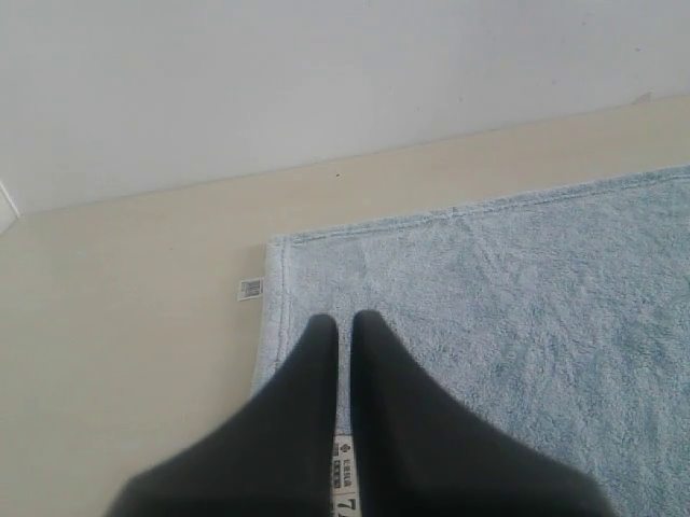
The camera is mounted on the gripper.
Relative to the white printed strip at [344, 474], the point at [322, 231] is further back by 235 millimeters.
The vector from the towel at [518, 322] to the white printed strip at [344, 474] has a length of 159 millimeters.
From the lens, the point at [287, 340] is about 398 millimeters away.
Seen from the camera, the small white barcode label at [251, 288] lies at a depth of 470 millimeters.
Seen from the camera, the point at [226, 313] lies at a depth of 445 millimeters.
